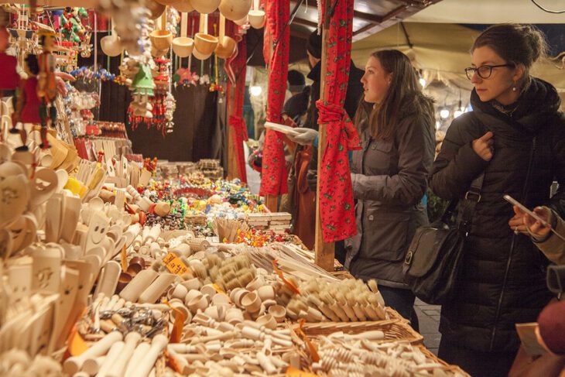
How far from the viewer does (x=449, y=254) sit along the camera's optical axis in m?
2.00

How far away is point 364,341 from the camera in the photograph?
1446mm

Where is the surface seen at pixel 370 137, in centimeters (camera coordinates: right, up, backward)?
(47, 27, -266)

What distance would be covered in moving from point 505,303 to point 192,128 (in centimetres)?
634

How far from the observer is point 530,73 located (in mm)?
2002

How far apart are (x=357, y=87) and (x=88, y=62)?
429 centimetres

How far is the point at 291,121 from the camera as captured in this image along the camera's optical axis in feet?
13.8

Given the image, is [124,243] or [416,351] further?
[124,243]

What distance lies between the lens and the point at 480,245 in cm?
201

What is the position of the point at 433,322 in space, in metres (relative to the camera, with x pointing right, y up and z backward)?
(1.28, -1.14, -4.20)

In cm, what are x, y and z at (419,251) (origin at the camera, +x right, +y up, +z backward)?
(58, -27, -210)

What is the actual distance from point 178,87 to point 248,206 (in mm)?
4212

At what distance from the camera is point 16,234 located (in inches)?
43.4

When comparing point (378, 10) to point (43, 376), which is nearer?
point (43, 376)

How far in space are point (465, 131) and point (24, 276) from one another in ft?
5.72

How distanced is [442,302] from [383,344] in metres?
0.65

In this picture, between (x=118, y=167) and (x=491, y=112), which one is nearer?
(x=491, y=112)

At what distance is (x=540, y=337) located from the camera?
44.3 inches

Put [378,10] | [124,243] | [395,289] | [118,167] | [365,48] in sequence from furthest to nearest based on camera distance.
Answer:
[365,48] → [378,10] → [118,167] → [395,289] → [124,243]

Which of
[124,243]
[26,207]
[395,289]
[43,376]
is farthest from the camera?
[395,289]

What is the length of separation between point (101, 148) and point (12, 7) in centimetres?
176

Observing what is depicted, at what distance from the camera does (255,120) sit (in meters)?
11.3

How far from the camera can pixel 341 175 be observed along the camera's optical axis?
2.34 metres
